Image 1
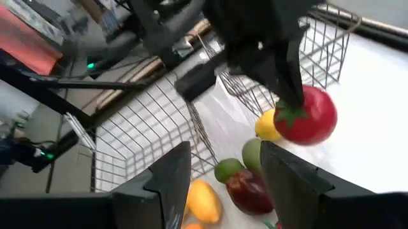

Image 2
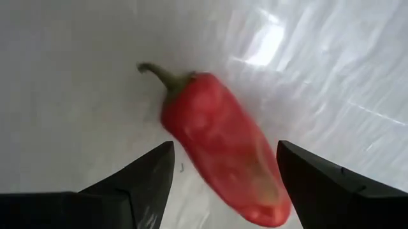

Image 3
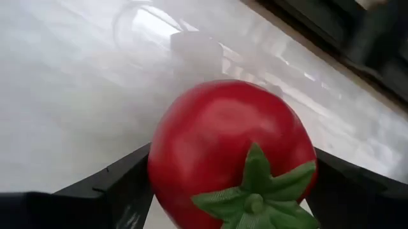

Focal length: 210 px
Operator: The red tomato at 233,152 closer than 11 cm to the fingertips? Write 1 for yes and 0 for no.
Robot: 1
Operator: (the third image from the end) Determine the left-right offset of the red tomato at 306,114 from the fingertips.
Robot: Seen from the wrist camera, the red tomato at 306,114 is offset from the fingertips by 10.0 cm right.
